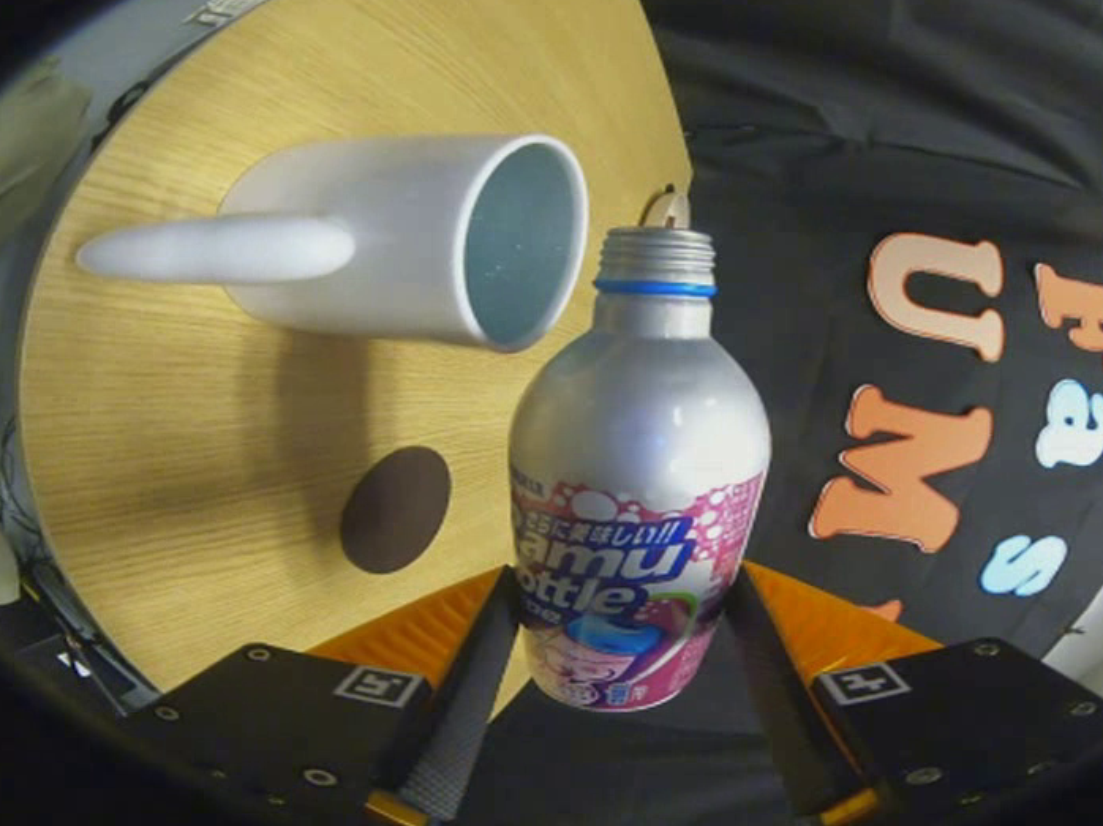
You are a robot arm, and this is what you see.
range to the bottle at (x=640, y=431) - 10 cm
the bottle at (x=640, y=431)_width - 6 cm
